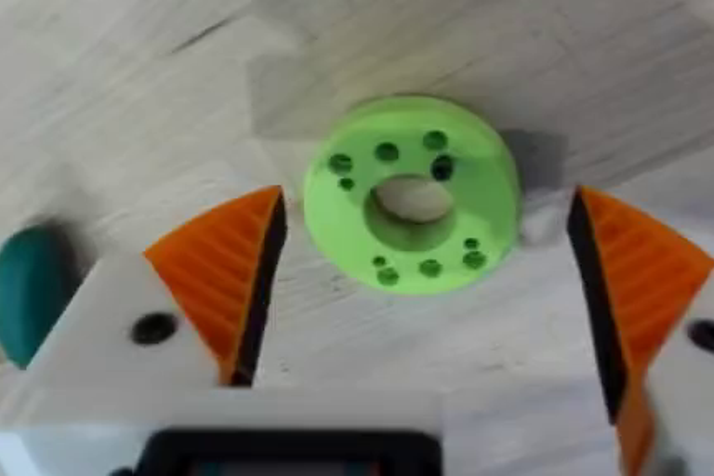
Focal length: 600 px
Operator: Would a 0.05 meters slot accommodate the green perforated disc seen at x=412, y=136 widthwise?
(A) No
(B) Yes
Robot: (A) No
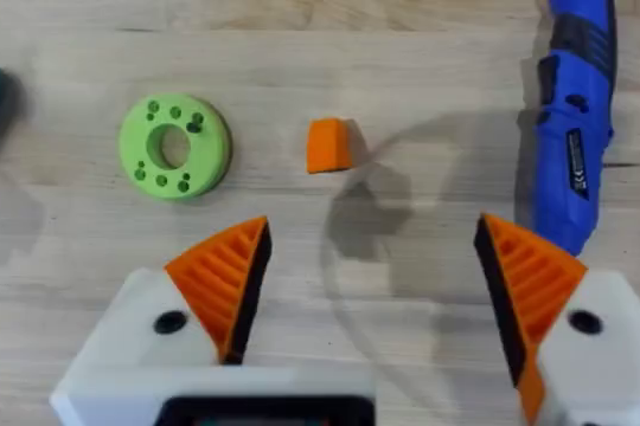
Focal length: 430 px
Operator: Would a 0.038 meters slot accommodate the green disc seen at x=165, y=111 widthwise?
(A) No
(B) Yes
Robot: (A) No
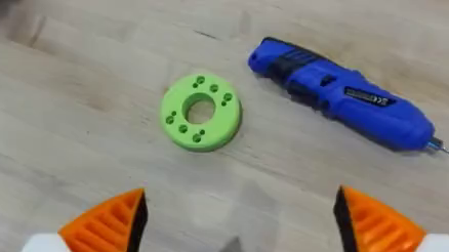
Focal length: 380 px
Operator: Would a 0.11 meters slot accommodate the screwdriver seen at x=330, y=87 widthwise?
(A) No
(B) Yes
Robot: (B) Yes
